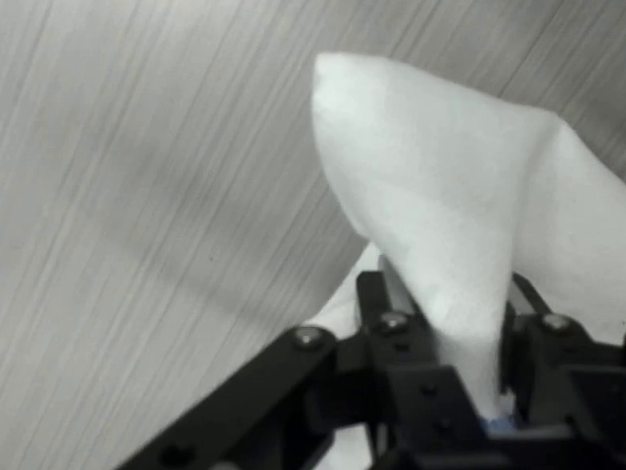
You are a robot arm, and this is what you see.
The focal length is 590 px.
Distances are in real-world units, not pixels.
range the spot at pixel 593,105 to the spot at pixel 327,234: 9.5 cm.
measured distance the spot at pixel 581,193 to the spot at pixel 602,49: 5.0 cm.
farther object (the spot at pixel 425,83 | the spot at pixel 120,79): The spot at pixel 120,79.
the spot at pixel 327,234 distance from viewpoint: 20.5 cm.
